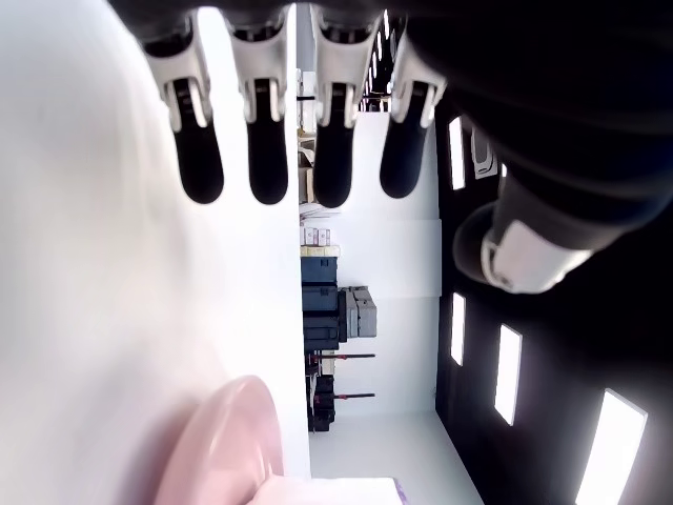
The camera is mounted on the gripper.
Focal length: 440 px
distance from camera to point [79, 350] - 7.8cm
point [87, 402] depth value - 7.9cm
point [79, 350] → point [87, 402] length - 1.2cm
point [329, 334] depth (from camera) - 416.6cm
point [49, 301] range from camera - 6.9cm
